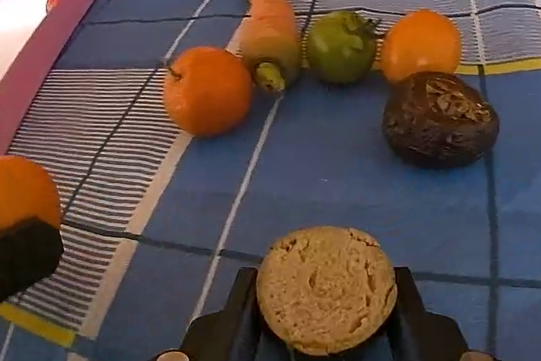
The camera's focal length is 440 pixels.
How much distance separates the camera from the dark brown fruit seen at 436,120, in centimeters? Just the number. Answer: 14.9
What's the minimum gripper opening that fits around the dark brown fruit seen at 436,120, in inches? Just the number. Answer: 1.7
